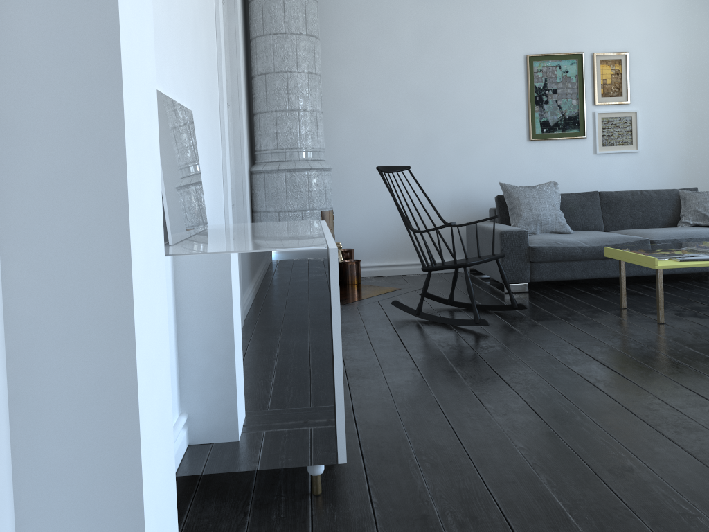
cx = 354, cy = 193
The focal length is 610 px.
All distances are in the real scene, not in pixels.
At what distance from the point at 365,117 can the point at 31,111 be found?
4.81m

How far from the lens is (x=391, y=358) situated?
311 cm

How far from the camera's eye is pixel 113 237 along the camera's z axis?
967 millimetres

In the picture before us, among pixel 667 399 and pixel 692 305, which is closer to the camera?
pixel 667 399

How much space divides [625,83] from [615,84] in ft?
0.33

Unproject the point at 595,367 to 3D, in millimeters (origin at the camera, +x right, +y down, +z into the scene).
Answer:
(1120, 810, 2837)

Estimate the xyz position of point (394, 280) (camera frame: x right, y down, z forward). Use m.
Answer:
(0.36, 0.78, 5.44)

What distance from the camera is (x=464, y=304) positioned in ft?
13.7

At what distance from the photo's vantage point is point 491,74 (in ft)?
18.9

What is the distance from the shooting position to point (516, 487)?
1786 mm

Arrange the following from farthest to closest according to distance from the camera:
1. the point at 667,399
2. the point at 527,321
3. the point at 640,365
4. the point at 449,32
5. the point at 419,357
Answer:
the point at 449,32, the point at 527,321, the point at 419,357, the point at 640,365, the point at 667,399

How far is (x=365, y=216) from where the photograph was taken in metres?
5.70

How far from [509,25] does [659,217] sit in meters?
2.23

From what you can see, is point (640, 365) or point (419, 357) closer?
point (640, 365)

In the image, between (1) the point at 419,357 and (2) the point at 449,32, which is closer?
(1) the point at 419,357

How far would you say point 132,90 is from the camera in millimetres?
1017

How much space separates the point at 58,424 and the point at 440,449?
1.42 metres

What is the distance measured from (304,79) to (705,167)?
401cm

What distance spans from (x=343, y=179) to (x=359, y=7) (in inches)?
62.7

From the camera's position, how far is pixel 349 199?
5691mm

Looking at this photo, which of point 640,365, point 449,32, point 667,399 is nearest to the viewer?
point 667,399

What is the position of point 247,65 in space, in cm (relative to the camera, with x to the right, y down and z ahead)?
(-95, -113, 540)

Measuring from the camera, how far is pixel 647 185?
5.91 metres
